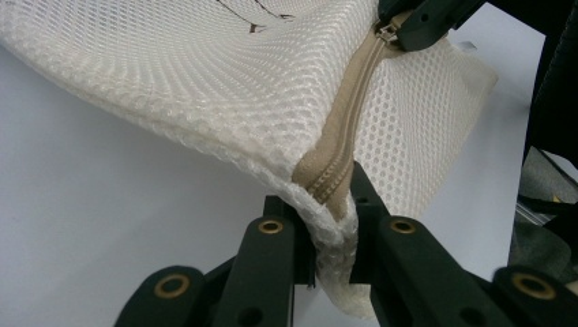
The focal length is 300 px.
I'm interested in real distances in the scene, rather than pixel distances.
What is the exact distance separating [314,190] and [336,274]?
0.025 m

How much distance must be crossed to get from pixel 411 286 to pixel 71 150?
145 millimetres

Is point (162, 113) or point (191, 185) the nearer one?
point (162, 113)

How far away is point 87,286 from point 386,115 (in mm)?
138

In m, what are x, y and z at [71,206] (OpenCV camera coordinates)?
(-0.087, 0.017, 0.118)

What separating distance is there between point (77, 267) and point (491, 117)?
0.961 feet

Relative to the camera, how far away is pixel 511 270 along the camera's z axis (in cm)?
5.9

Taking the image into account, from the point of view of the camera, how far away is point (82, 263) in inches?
4.26

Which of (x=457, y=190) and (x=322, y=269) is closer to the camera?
(x=322, y=269)

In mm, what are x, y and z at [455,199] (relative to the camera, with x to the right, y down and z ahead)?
(103, 22, 181)

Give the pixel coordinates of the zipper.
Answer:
[348,128]

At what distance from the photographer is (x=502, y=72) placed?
0.981 ft

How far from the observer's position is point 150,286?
0.185ft

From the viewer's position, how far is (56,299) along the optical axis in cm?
10.0

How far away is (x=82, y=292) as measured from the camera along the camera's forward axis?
0.103 m

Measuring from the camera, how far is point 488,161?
212 mm

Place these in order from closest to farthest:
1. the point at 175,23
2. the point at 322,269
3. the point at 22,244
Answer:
the point at 322,269, the point at 22,244, the point at 175,23

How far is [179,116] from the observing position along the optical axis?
0.084 m
